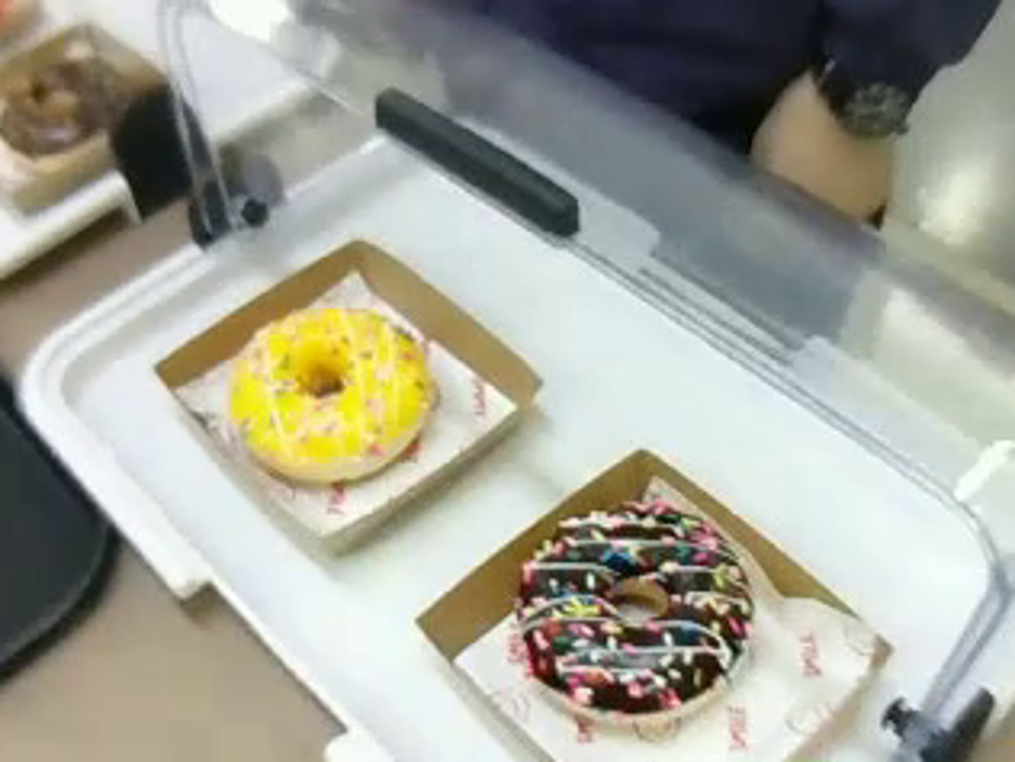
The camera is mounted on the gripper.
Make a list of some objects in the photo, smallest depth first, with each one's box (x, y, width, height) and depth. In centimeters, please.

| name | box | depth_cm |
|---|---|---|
| brown cardboard box | [418, 450, 433, 212] | 46.1 |
| chocolate sprinkle donut | [517, 502, 238, 215] | 47.3 |
| yellow donut | [228, 309, 209, 176] | 53.0 |
| black wristwatch | [813, 58, 102, 80] | 68.7 |

